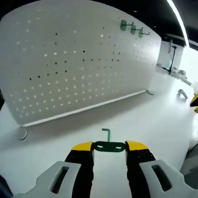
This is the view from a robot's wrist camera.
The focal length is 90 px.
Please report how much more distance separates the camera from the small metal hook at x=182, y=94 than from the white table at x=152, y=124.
roughly 25.9cm
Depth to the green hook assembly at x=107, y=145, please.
roughly 10.0cm
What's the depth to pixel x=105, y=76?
roughly 29.5cm
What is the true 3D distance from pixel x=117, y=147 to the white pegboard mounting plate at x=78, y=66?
roughly 21.8cm
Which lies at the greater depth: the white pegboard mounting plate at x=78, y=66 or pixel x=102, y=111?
pixel x=102, y=111
